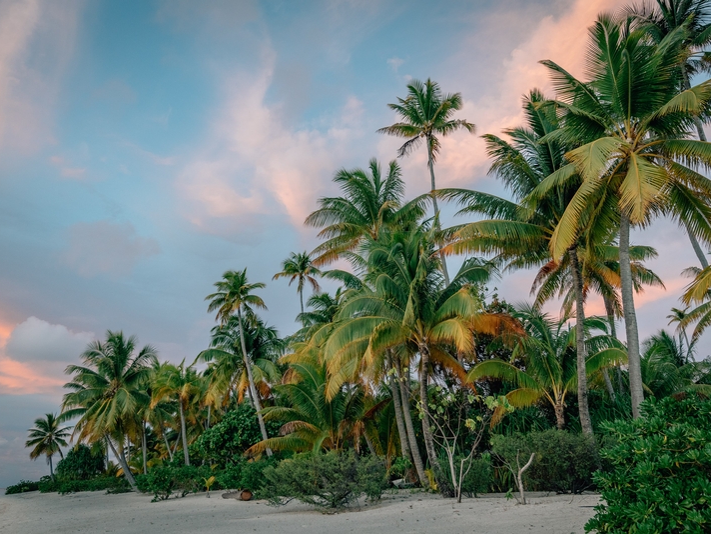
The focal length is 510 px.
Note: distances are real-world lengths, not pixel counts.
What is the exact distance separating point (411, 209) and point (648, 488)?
19.6 m

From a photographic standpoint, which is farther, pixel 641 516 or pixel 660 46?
pixel 660 46

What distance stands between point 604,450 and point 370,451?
20736mm

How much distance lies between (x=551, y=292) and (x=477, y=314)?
16.6 ft

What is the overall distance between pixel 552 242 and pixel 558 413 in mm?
7264

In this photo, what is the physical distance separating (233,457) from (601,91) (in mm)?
22801

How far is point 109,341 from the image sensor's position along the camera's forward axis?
32.3m

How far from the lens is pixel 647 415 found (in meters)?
5.70

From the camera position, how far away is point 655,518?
4589 millimetres

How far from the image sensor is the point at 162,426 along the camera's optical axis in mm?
39839

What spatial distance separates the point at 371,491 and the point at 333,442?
10.2 meters

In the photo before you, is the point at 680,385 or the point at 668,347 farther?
the point at 668,347

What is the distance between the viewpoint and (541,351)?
18016mm

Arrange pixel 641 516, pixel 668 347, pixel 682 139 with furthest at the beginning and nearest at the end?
pixel 668 347 > pixel 682 139 > pixel 641 516

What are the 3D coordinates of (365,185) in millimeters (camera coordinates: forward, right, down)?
(23306, 472, -3734)

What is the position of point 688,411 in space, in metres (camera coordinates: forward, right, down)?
(5.49, 3.53, 1.53)

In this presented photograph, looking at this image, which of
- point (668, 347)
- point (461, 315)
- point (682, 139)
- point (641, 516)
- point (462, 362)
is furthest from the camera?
point (668, 347)

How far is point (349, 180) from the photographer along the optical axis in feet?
76.5

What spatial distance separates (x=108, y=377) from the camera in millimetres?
32471

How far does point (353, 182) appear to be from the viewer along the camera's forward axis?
23132mm

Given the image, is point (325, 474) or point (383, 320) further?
point (383, 320)

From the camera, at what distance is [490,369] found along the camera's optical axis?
17931 mm

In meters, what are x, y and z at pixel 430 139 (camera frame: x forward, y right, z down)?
(25.73, 3.79, -6.43)
